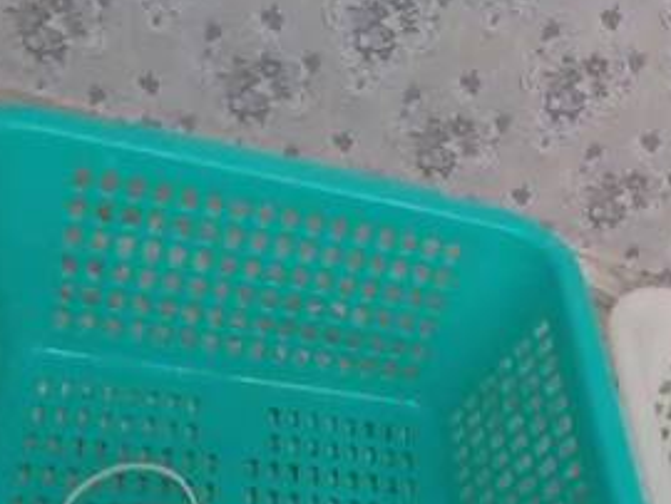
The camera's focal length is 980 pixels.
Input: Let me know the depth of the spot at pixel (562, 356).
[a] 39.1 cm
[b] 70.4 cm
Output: [a]
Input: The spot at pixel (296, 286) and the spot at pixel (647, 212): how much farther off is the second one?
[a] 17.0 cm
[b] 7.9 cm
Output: [a]
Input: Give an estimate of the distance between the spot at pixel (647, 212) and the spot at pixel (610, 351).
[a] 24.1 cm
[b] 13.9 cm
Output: [a]
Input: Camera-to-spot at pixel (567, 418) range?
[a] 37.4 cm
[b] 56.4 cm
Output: [a]
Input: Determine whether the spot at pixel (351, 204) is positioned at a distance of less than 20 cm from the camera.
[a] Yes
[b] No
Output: [b]
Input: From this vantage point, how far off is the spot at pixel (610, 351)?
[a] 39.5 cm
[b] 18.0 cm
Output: [a]
